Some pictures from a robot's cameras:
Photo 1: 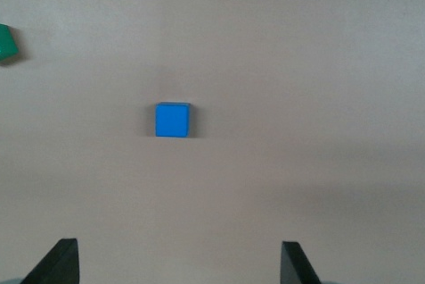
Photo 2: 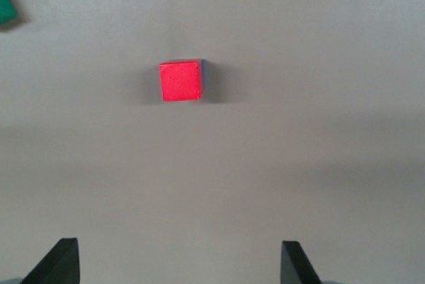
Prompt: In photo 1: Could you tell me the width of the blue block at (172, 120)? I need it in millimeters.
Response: To grasp the blue block at (172, 120), the gripper must open about 52 mm.

